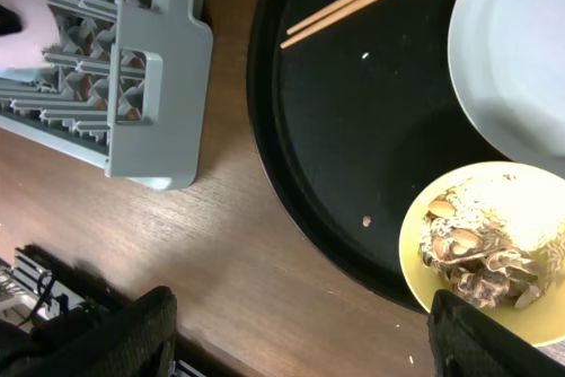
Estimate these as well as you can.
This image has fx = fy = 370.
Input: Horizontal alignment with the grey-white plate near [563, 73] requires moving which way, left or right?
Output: right
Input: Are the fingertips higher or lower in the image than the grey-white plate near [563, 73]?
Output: Lower
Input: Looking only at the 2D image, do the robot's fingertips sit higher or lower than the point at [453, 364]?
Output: Higher
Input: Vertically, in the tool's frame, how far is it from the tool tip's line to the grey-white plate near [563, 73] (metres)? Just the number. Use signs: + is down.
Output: -0.031
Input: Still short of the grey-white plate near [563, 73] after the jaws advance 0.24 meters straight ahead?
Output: No
